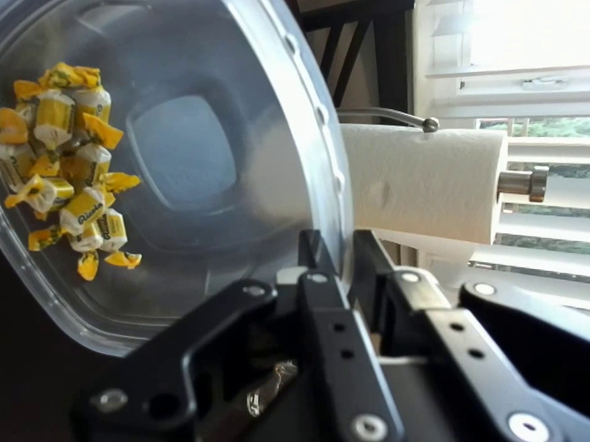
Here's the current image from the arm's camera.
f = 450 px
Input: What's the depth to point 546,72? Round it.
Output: approx. 74 centimetres
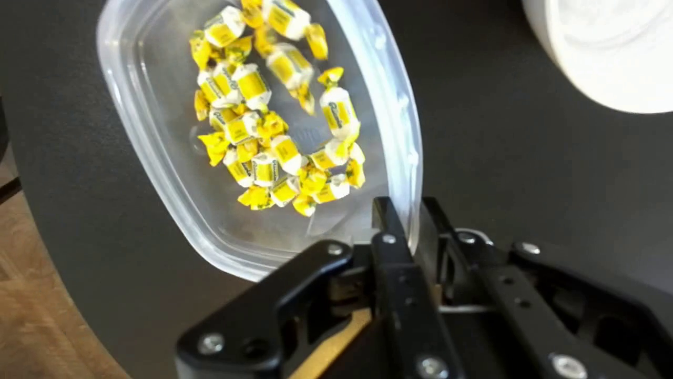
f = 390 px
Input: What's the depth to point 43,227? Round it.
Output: approx. 30 centimetres
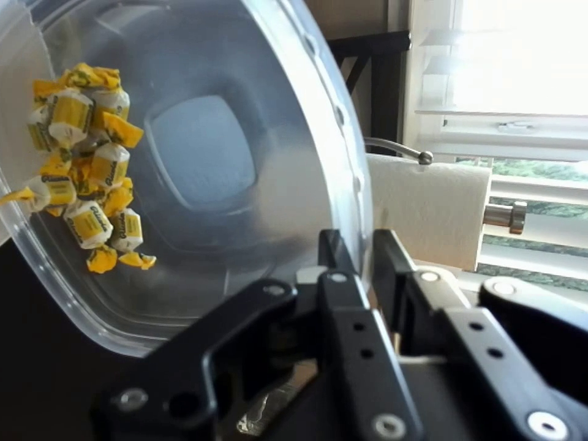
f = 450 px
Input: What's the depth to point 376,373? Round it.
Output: approx. 8 centimetres
